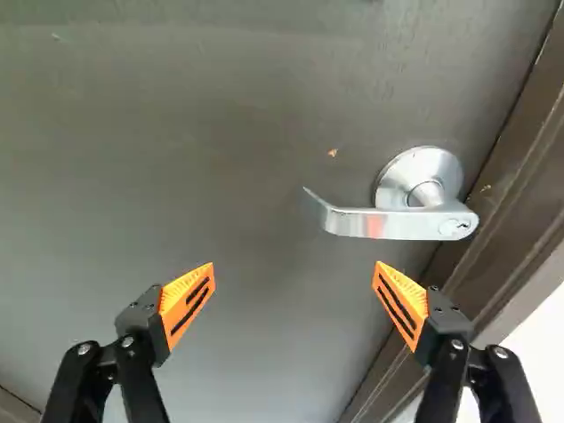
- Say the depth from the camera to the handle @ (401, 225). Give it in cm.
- 15.9 centimeters
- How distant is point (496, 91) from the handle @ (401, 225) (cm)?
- 14.4 centimeters
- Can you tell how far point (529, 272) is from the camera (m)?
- 0.166 meters
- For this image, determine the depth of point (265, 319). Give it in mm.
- 317 millimeters
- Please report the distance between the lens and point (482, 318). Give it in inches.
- 8.0 inches
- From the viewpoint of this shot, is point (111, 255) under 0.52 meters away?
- Yes
